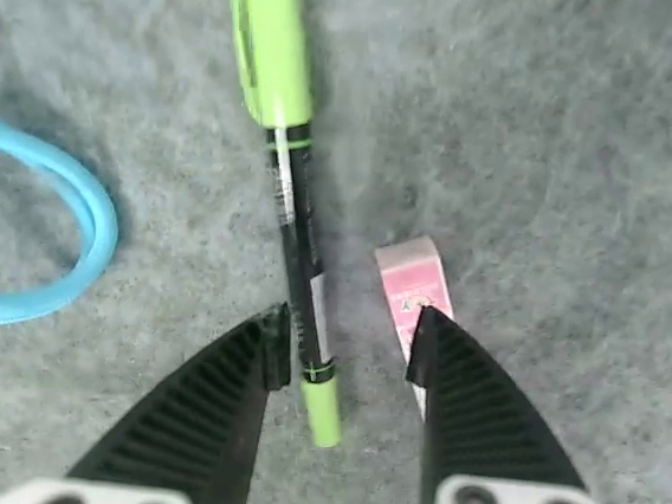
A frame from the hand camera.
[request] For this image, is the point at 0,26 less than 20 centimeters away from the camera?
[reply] yes
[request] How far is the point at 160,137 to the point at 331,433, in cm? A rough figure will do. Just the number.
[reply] 10
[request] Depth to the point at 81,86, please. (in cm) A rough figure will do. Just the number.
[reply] 14
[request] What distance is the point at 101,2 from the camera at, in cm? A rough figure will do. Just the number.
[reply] 13
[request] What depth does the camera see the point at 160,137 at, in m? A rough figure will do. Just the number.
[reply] 0.14
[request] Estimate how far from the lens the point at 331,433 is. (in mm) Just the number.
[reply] 168
